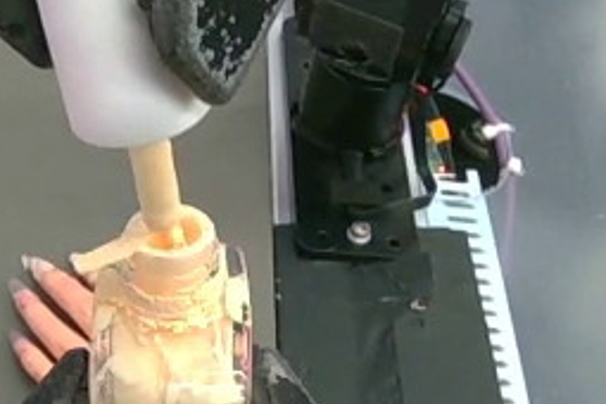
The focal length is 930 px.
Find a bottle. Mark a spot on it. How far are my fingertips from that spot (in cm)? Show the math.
Where the fingertips would meet: at (172, 373), depth ≈ 14.9 cm
Bottle: at (172, 305), depth ≈ 11.4 cm
Forward = object depth - fingertip depth = 11.4 - 14.9 = -3.5 cm
Right of the fingertips ≈ 0.0 cm
Down from the fingertips ≈ -1.3 cm
Distance = √(forward² + right² + down²) = √((-3.5)² + 0.0² + (-1.3)²) = 3.7 cm
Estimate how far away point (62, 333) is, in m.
0.451
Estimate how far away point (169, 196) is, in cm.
11.0
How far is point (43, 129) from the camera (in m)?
0.555
